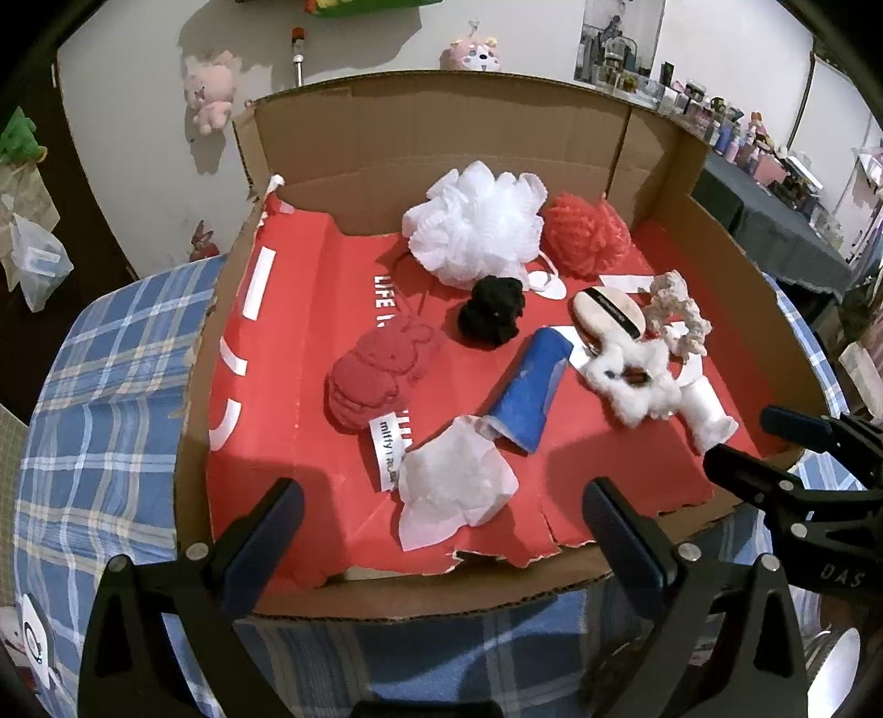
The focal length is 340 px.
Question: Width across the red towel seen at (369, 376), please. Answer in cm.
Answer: 3.8 centimetres

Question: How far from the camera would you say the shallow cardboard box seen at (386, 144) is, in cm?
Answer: 19.6 centimetres

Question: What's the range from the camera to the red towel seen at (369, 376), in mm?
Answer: 158 millimetres

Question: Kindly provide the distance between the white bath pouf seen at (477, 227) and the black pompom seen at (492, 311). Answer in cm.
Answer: 5.6 centimetres

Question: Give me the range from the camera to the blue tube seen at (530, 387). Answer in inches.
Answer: 6.6 inches

